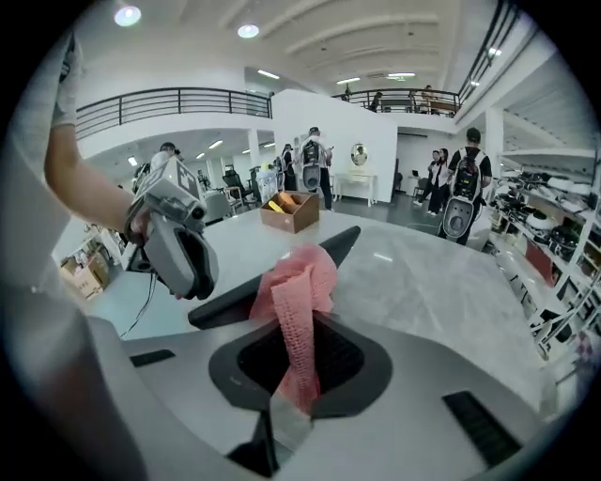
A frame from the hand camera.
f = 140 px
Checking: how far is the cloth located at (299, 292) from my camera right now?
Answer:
Approximately 0.3 ft
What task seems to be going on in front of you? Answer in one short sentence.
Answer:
A pink mesh item is being picked up or moved over a table with a hand-held gripper.
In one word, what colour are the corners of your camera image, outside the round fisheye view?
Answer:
Black
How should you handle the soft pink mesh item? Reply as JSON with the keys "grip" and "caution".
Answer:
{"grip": "pinch a fold of it gently between the jaws", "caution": "avoid snagging or tearing the mesh"}
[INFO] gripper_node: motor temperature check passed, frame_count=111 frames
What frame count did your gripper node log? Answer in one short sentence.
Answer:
The logged frame count was 111 frames.
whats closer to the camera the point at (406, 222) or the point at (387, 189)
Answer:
The point at (406, 222)
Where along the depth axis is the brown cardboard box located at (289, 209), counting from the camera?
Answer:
Approximately 1.8 ft
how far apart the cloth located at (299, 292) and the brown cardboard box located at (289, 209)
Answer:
Approximately 1.6 ft
